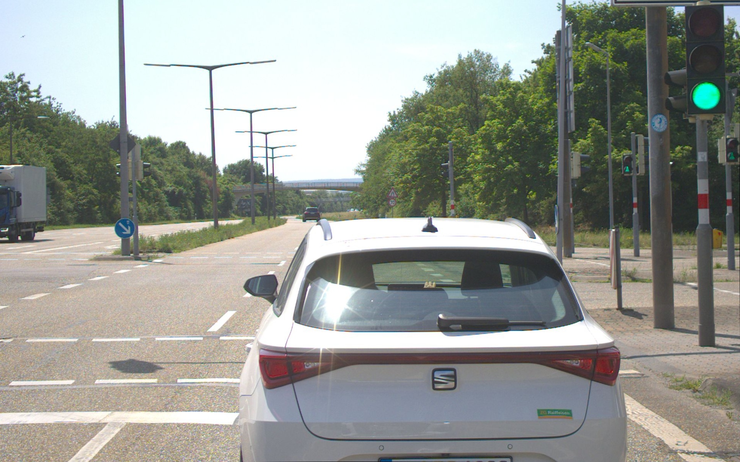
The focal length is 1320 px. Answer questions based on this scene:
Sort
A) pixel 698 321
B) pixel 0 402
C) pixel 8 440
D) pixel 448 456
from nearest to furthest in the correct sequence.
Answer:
pixel 448 456 → pixel 8 440 → pixel 0 402 → pixel 698 321

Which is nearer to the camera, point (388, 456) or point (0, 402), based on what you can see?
point (388, 456)

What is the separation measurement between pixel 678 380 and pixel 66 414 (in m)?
5.15

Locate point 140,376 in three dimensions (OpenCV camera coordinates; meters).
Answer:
(-2.03, 1.33, 11.81)

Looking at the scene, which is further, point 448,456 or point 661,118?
point 661,118

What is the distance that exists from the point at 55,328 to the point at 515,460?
12.3 metres

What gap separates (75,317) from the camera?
1797 centimetres

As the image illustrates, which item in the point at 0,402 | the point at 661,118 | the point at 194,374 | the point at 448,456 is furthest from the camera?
the point at 661,118

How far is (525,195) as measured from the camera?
209 ft

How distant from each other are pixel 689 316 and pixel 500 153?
153 ft

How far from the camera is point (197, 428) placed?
9057 millimetres

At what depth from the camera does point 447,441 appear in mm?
4899

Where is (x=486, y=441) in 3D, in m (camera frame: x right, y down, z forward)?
(0.45, 0.80, 4.96)

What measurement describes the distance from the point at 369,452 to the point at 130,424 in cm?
468

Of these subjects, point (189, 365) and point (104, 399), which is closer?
point (104, 399)

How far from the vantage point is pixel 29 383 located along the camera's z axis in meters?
11.3

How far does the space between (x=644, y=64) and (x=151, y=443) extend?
175 ft

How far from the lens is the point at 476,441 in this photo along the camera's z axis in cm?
496

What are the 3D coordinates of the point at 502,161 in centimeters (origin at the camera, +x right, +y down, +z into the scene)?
(641, -310, 6302)

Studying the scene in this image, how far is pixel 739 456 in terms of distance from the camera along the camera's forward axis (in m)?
8.03

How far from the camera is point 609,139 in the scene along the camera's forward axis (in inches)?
2269

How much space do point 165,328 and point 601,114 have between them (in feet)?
152

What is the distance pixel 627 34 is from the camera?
5950cm
